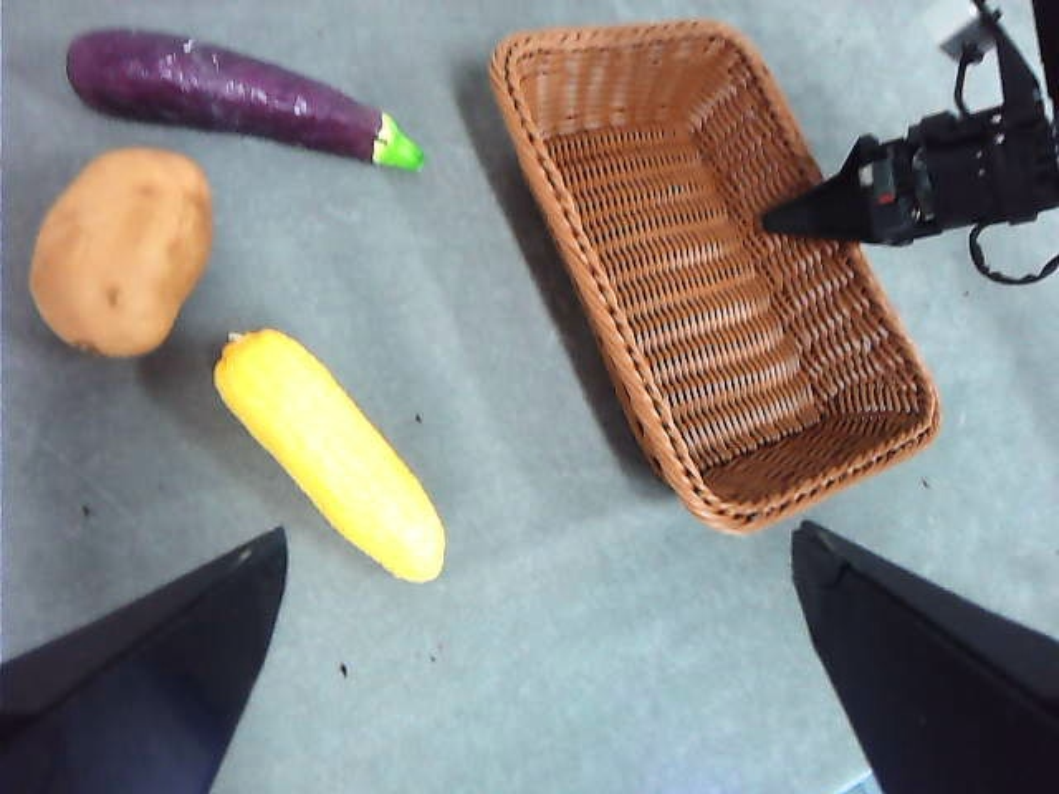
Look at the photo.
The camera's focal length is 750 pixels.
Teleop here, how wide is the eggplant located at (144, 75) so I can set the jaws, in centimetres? 3.7 cm
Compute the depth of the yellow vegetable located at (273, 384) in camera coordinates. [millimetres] 316 mm
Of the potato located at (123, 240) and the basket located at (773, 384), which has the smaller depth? The potato
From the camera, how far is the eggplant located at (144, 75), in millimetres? 348 mm
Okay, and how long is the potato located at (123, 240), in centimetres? 9.1 cm
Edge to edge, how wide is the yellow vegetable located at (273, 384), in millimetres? 39 mm
